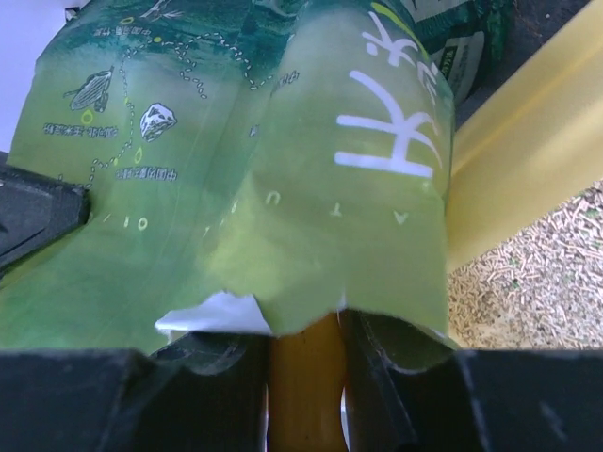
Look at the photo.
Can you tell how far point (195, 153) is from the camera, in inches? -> 5.5 inches
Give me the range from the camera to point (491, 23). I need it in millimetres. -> 214 millimetres
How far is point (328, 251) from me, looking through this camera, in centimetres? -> 9.6 centimetres
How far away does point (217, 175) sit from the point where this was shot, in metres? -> 0.137 metres
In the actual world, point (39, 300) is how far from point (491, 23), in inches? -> 9.6 inches
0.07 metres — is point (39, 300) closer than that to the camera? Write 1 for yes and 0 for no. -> 0
